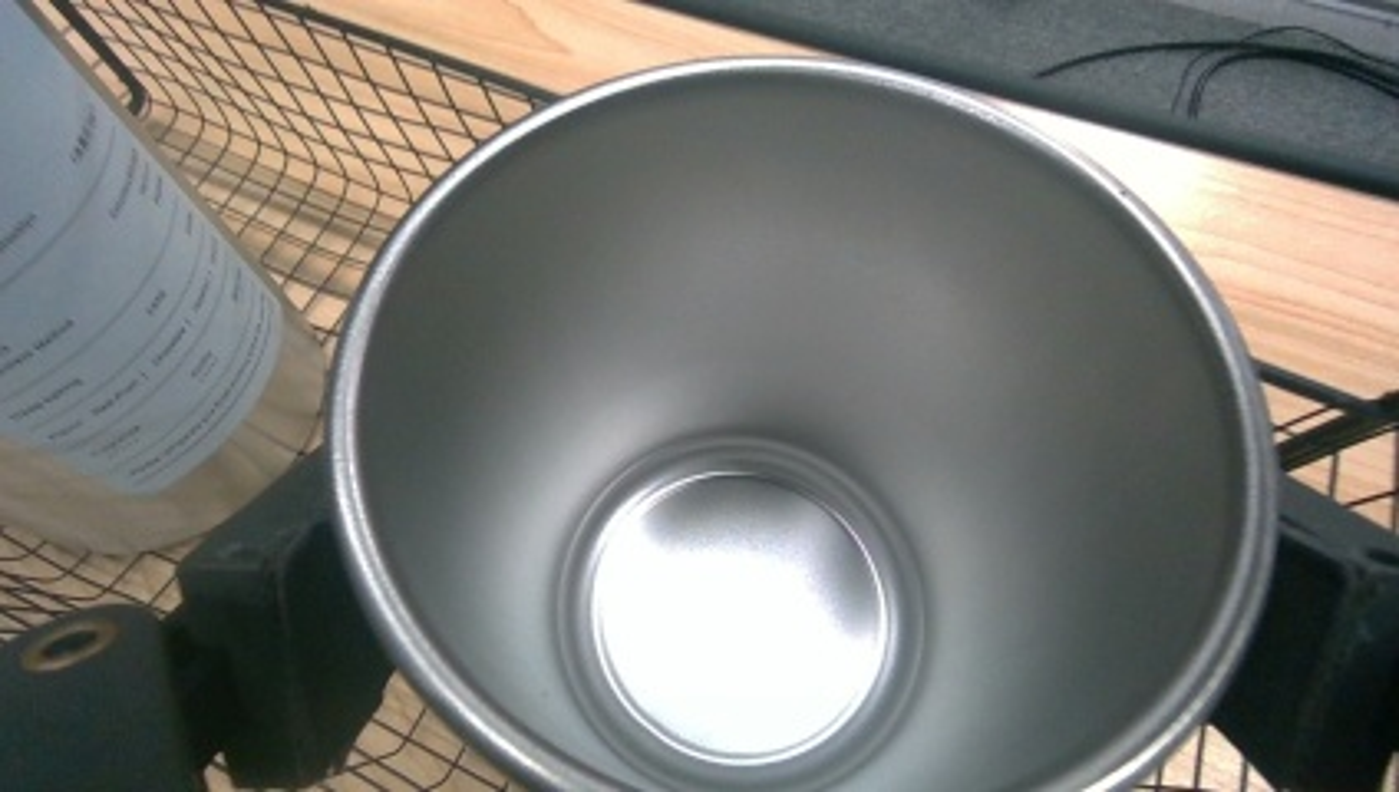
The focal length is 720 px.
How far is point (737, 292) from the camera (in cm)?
10.0
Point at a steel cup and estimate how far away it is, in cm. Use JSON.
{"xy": [793, 447], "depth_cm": 12.0}
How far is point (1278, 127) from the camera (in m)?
1.17
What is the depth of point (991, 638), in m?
0.09
